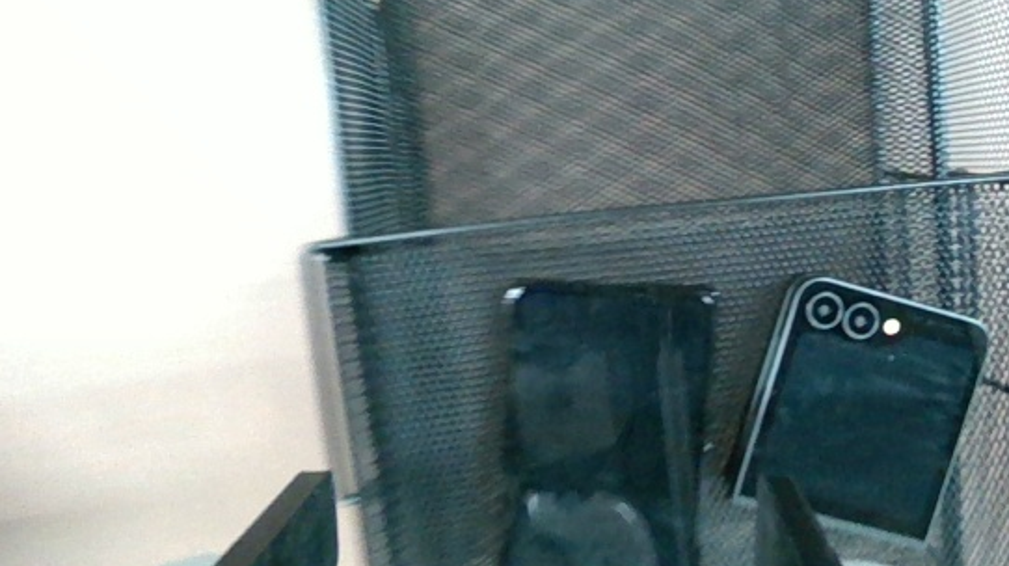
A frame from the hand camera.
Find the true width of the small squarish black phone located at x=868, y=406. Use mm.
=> ~70 millimetres
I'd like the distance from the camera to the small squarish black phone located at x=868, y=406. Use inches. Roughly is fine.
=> ~10 inches
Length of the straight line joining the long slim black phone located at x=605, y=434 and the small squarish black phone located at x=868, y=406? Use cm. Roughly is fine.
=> ~9 centimetres
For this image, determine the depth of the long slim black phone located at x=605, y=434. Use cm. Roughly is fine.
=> ~24 centimetres
